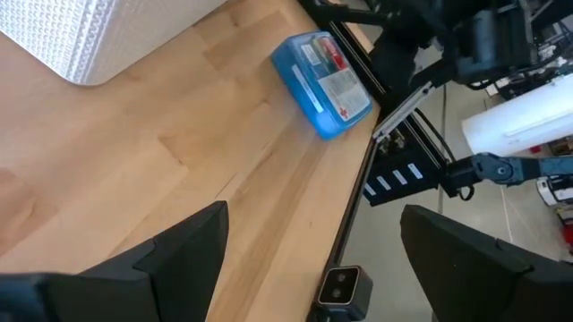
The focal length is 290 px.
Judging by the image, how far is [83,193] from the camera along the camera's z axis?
212 millimetres

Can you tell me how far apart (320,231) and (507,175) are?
1.517 feet

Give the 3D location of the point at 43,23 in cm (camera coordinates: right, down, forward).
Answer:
(-16.3, -9.3, 19.1)

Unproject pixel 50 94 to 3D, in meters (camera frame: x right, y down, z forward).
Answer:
(-0.183, -0.053, 0.220)

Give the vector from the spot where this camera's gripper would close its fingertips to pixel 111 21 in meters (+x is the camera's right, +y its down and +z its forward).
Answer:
(-0.125, -0.111, 0.076)

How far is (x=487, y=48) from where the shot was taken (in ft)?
0.999

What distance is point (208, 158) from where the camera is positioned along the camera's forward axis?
292 millimetres

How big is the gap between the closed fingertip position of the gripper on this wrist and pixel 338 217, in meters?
0.291

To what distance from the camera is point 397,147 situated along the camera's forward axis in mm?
652

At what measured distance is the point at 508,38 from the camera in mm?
295

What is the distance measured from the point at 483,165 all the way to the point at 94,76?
68.5cm

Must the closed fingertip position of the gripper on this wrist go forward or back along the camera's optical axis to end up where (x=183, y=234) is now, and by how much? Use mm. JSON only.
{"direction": "back", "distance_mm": 33}

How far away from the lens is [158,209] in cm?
24.2

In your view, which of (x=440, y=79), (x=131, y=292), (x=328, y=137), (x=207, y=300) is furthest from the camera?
(x=440, y=79)

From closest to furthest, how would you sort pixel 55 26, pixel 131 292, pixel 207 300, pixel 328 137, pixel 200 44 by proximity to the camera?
pixel 131 292, pixel 207 300, pixel 55 26, pixel 200 44, pixel 328 137

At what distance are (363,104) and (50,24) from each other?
1.284ft

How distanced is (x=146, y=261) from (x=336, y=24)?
598 mm

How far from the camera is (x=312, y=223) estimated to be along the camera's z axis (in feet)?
1.163

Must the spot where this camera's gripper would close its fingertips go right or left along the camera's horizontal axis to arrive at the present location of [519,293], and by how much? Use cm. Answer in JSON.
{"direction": "right", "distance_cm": 3.6}

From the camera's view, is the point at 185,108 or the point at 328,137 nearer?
the point at 185,108

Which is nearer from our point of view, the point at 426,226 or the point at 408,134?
the point at 426,226

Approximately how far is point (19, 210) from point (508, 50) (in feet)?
1.446

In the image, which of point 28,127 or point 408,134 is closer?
point 28,127

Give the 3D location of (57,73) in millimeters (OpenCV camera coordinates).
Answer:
(-175, -68, 217)

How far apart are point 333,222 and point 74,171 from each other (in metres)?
0.283

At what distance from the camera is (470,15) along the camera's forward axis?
33.1cm

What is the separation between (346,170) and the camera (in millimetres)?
443
